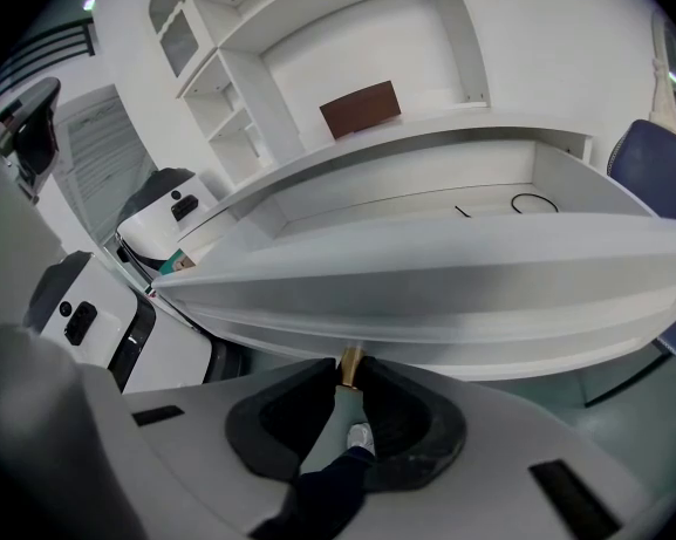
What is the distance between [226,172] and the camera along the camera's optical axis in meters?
0.639

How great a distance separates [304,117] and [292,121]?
0.178ft

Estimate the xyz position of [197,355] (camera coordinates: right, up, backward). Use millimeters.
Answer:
(-686, -409, -687)

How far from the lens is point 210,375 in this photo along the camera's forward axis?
0.668 meters

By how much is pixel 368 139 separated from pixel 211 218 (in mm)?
361

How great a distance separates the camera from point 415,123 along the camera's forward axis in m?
0.142

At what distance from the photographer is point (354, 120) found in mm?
378

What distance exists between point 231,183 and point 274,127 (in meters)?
0.304

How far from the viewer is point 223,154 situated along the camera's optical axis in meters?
0.615

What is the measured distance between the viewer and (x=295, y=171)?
8.72 inches

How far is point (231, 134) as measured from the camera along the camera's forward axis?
62.7cm

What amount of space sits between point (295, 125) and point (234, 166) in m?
0.325

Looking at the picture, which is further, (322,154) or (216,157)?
(216,157)

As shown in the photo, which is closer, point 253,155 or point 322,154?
point 322,154

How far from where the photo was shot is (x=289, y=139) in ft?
2.032

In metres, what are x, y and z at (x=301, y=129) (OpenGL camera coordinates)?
(-0.168, 0.620, -0.659)

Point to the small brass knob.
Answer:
(350,359)

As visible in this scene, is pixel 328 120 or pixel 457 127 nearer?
pixel 457 127
